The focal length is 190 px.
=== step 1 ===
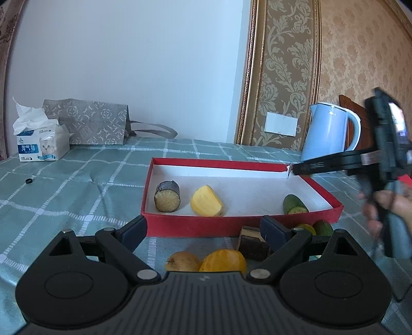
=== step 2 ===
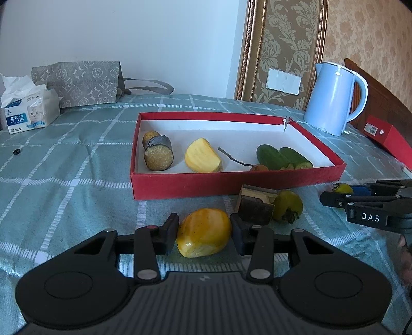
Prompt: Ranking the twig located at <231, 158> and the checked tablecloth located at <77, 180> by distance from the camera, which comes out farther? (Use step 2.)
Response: twig

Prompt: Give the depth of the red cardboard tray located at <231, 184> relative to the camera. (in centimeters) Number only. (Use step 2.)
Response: 20.1

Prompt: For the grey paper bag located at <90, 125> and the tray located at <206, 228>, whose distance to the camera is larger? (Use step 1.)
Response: grey paper bag

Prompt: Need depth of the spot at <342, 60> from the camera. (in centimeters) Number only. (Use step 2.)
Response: 72.4

